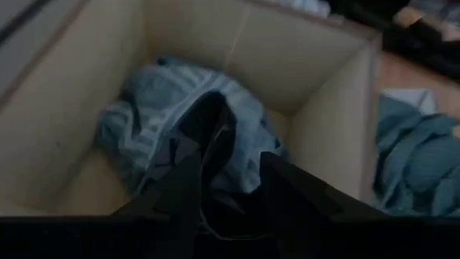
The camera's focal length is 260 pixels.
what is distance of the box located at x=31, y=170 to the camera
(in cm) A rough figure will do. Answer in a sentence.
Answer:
Looking through the camera, the box located at x=31, y=170 is about 23cm away.
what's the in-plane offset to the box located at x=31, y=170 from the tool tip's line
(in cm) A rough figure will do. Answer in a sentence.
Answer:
Relative to where the gripper currently aims, the box located at x=31, y=170 lies 17cm to the left and 7cm down.
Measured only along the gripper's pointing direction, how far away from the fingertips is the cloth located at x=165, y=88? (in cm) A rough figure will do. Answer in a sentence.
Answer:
The approach depth from the fingertips to the cloth located at x=165, y=88 is about 20cm.
